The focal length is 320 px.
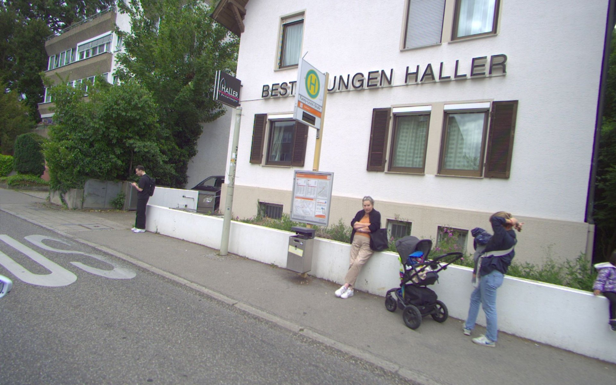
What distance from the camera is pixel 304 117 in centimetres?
513

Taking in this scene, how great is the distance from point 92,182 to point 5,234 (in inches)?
213

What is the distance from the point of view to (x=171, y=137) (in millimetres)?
14711

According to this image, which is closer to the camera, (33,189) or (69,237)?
(69,237)

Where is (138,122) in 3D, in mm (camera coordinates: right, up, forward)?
(-6383, 2818, 11817)

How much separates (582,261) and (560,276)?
63cm

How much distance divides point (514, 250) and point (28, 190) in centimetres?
2111

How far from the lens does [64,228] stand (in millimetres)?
7923

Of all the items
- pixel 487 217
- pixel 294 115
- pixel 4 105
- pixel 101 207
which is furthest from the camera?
pixel 4 105

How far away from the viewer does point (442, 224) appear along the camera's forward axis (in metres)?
7.39

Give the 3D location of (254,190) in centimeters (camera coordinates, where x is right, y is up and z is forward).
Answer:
(-183, 34, 1064)

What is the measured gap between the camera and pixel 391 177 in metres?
8.18

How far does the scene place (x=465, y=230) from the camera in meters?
7.25

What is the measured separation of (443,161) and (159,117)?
480 inches

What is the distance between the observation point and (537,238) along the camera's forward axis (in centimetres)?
639

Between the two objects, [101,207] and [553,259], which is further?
[101,207]

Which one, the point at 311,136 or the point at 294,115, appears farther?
the point at 311,136

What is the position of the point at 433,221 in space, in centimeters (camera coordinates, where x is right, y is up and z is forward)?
(294, -47, 750)

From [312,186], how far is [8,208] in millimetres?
10957

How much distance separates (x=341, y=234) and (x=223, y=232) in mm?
2863

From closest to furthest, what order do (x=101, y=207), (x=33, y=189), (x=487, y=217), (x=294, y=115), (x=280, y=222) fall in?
(x=294, y=115)
(x=487, y=217)
(x=280, y=222)
(x=101, y=207)
(x=33, y=189)

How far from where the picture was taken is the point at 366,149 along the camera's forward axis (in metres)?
8.60

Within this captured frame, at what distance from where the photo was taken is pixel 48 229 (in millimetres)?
7694
